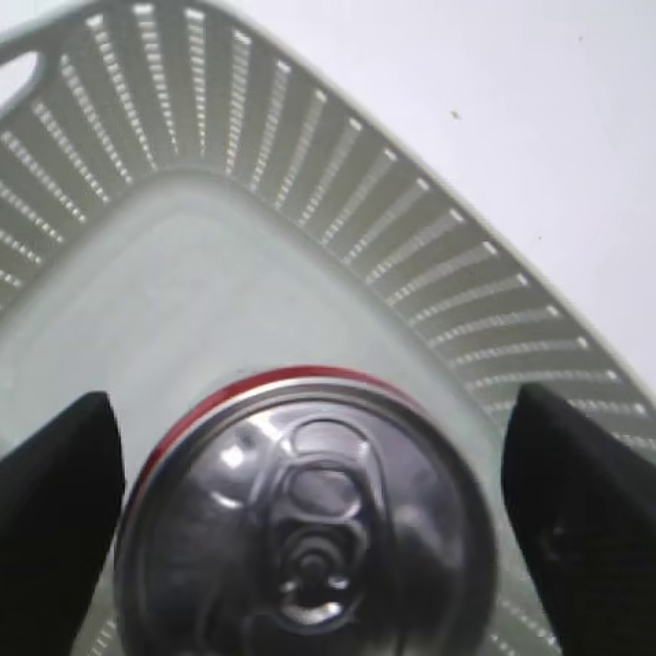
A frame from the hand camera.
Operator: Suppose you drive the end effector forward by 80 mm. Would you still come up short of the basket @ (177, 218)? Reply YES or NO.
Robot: YES.
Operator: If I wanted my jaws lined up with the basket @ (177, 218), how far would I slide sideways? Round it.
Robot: It's 2 in left.
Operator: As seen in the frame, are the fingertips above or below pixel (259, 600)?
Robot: The fingertips appear above pixel (259, 600) in the frame.
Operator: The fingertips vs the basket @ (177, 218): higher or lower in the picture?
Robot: The fingertips are lower in the picture.
